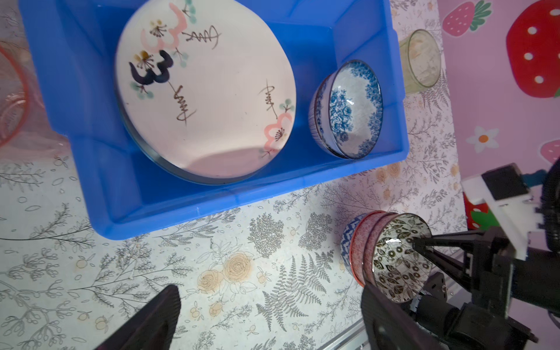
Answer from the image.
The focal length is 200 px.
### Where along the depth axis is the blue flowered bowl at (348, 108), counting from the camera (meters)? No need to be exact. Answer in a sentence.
Relative to the camera, the blue flowered bowl at (348, 108) sits at a depth of 0.31 m.

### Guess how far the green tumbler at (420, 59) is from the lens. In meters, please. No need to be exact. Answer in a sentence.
The z-distance from the camera to the green tumbler at (420, 59) is 0.30 m.

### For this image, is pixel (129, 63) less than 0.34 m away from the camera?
yes

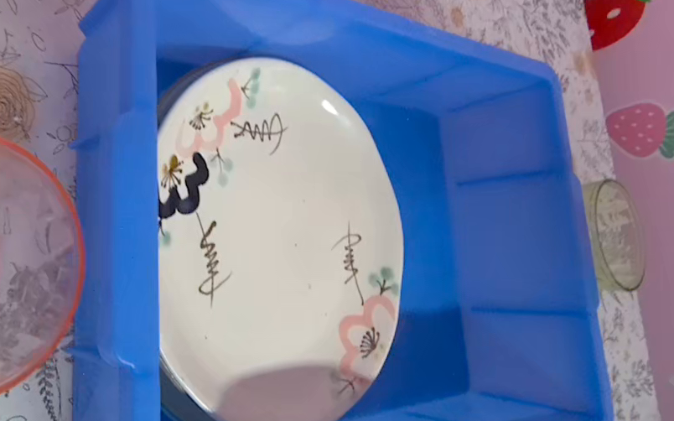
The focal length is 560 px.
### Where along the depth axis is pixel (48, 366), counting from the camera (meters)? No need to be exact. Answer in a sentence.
Relative to the camera, pixel (48, 366) sits at a depth of 0.27 m.

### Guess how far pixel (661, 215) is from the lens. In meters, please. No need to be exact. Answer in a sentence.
The z-distance from the camera to pixel (661, 215) is 0.83 m.

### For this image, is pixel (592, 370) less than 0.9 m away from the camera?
yes

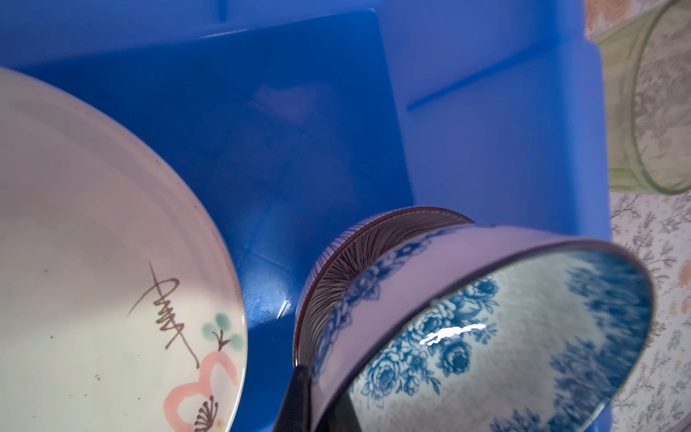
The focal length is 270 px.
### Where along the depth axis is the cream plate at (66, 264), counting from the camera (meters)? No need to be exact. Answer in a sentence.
Relative to the camera, the cream plate at (66, 264) sits at a depth of 0.10 m.

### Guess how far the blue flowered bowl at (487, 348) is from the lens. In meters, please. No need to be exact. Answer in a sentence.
The z-distance from the camera to the blue flowered bowl at (487, 348) is 0.13 m.

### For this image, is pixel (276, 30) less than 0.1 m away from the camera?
no

